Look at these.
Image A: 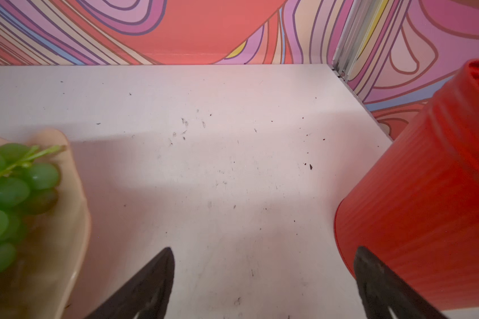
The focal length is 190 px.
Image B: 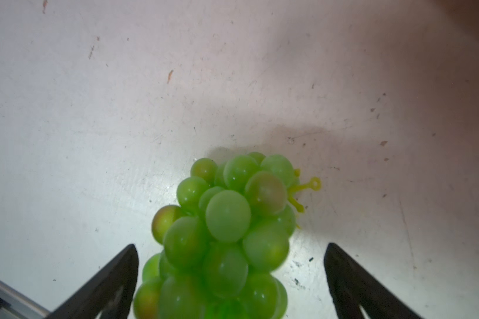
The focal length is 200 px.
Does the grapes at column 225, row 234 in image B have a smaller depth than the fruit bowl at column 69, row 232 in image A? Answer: Yes
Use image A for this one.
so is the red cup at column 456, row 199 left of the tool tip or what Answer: No
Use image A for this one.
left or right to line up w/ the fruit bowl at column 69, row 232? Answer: Left
